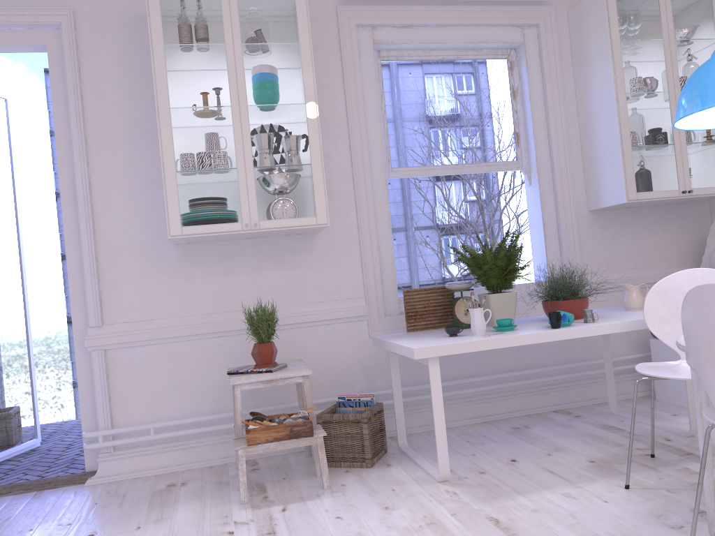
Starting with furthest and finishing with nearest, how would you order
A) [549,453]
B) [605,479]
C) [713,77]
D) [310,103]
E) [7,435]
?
[7,435] > [310,103] > [549,453] > [605,479] > [713,77]

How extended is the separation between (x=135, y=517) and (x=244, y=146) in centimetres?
182

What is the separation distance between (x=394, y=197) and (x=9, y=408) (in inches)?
180

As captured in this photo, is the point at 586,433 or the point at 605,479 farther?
the point at 586,433

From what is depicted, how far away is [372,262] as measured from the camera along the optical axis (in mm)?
3708

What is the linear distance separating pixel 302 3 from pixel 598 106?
1.92 meters

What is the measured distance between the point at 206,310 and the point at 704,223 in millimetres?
3366

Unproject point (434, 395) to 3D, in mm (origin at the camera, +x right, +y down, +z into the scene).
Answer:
(342, 565, 2748)

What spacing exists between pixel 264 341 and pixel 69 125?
1643 mm

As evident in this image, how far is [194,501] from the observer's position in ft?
9.33

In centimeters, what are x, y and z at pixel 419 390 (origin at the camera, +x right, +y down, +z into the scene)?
(37, 74, 375)

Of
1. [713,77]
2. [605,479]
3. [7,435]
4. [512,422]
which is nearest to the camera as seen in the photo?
[713,77]

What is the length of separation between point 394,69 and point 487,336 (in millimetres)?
1958

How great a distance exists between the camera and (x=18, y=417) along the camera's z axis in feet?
13.3

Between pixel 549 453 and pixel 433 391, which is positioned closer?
pixel 433 391

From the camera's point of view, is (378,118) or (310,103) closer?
(310,103)

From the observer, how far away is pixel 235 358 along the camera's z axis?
3.52m

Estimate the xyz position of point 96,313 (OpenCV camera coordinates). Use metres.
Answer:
(-1.40, 0.25, 3.33)

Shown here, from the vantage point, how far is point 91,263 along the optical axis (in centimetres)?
334

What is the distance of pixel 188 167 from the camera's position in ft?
10.2

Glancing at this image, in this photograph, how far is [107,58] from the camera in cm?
342

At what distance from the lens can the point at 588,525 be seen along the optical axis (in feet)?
7.17

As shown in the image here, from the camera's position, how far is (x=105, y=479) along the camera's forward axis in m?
3.28
